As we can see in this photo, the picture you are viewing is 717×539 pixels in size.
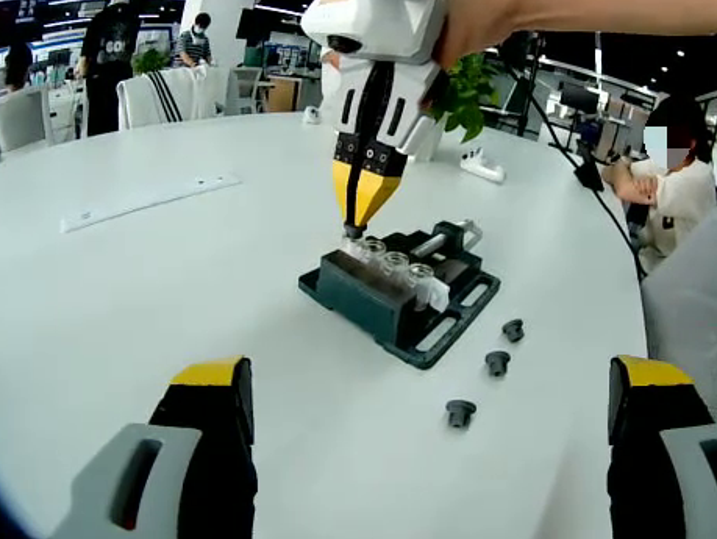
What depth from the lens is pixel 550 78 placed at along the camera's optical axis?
12.573 ft

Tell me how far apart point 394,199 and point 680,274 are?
1.395 ft

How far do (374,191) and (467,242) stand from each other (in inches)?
7.46

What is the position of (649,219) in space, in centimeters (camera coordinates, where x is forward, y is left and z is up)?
(73.2, -91.8, 12.6)

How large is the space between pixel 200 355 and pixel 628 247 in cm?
65.8

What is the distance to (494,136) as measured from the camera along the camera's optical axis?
1.262m

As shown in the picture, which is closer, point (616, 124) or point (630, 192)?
point (630, 192)

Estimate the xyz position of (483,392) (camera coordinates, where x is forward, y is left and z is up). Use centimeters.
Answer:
(21.3, -8.5, -9.2)

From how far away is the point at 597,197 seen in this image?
2.194 feet

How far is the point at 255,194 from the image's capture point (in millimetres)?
468

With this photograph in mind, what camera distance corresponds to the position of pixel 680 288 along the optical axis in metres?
0.239

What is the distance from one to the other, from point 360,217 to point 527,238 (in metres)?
0.322

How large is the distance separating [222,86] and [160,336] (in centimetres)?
94.8

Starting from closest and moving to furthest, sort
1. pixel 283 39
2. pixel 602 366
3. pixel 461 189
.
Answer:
pixel 602 366 → pixel 461 189 → pixel 283 39

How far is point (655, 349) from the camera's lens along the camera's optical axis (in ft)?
0.797

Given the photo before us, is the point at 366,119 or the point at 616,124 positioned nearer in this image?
the point at 366,119

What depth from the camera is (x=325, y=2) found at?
13.3cm

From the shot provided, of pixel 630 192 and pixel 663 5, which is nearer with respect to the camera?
pixel 663 5

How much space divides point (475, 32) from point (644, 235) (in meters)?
1.061

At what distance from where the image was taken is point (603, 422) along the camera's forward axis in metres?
0.177

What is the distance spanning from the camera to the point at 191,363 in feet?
0.683

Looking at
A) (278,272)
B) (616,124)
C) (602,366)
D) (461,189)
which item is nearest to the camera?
(602,366)

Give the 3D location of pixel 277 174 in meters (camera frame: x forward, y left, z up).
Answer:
(0.547, 0.147, 0.161)
